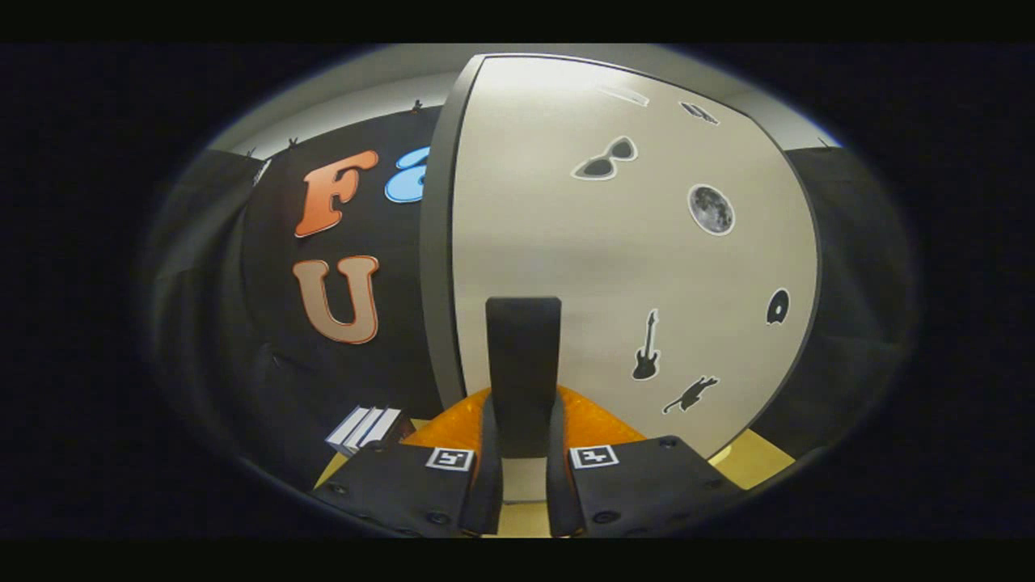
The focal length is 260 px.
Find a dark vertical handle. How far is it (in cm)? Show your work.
Location: (522, 318)
Edges: (491, 377), (556, 377)
Apparent size = 556 - 491 = 65 px
Real size ≈ 3.0 cm
Distance from the camera = focal length × real size / apparent size = 260 × 3.0 / 65 = 12.0 cm
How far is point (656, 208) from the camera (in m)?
0.139
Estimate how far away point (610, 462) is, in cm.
6.1
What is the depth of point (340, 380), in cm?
62.4
